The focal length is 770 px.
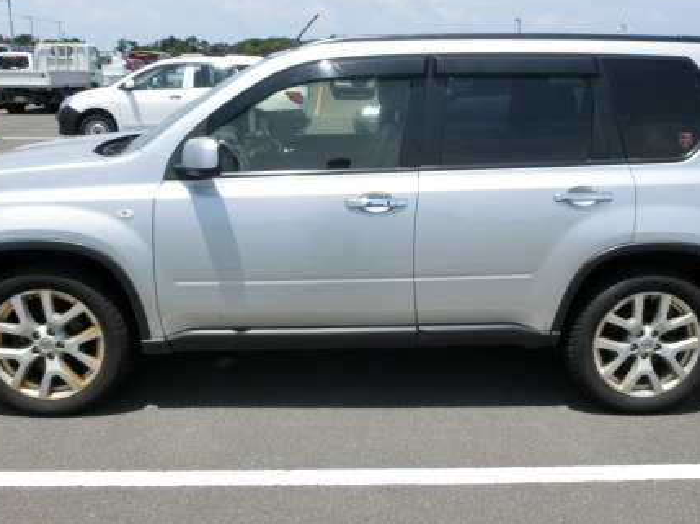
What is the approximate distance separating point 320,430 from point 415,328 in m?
0.65

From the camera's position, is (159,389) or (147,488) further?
(159,389)

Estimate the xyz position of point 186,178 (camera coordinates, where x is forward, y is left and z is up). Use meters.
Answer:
(3.54, 0.75, 0.38)

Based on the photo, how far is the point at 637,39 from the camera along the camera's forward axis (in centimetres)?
370

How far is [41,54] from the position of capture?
76.1 ft

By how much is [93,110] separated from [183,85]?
167 centimetres

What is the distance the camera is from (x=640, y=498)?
311cm

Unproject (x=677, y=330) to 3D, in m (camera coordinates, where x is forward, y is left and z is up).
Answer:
(3.77, -1.61, -0.33)

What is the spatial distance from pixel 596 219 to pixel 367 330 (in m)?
1.18

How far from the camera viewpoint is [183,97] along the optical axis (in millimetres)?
13927

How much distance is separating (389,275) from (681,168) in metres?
1.46

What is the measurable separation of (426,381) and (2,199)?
2311 millimetres

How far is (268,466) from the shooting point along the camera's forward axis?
3.38 m

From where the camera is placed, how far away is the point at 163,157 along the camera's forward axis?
3572 mm

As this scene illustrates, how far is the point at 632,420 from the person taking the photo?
12.4 ft

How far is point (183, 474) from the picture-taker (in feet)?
10.9

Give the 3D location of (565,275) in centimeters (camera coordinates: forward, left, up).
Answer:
(358, -100, -6)

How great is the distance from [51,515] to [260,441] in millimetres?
922

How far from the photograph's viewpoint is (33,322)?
3693 mm
